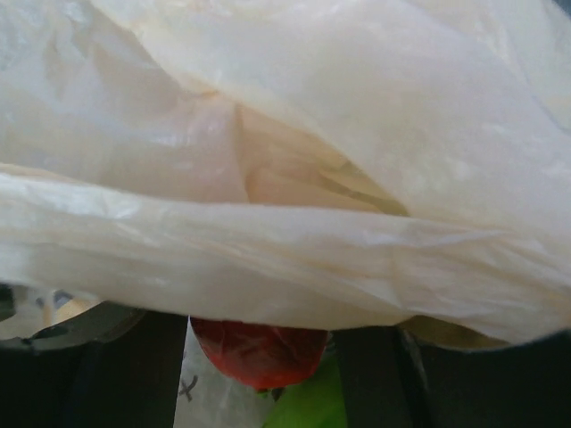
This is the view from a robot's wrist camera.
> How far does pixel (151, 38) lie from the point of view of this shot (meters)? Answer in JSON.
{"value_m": 0.161}
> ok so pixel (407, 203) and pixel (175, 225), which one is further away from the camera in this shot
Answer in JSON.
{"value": "pixel (407, 203)"}
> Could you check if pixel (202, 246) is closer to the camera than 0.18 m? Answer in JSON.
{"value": true}
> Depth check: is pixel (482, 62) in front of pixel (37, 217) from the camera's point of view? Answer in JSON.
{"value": false}
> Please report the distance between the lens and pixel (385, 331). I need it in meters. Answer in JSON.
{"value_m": 0.082}
